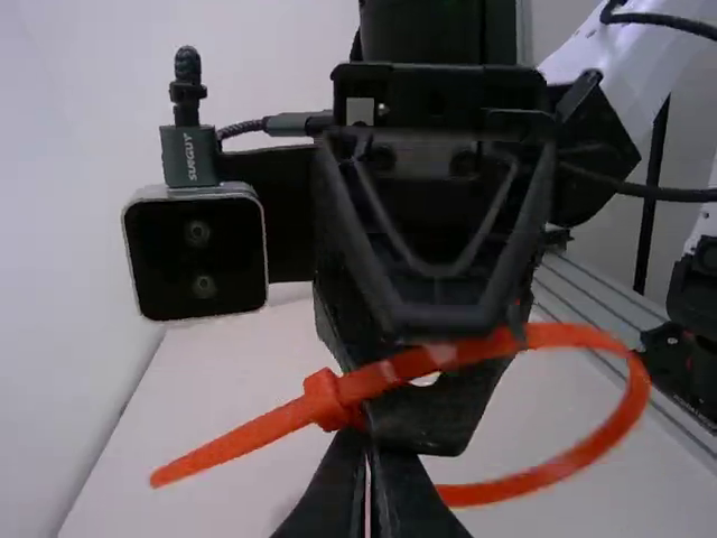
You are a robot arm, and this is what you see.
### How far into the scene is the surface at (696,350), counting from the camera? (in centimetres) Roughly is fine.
41

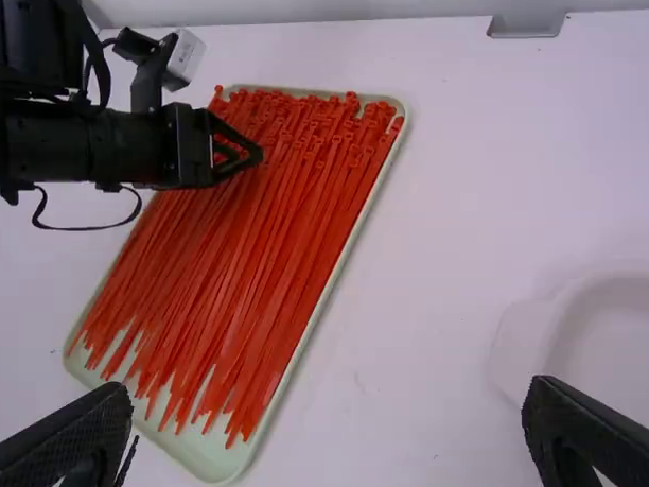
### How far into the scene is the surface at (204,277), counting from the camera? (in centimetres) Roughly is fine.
40

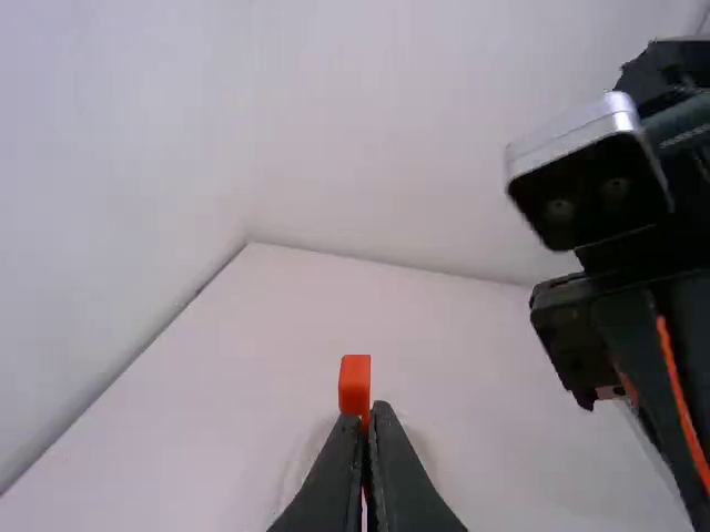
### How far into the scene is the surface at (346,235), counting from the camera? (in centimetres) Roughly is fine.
96

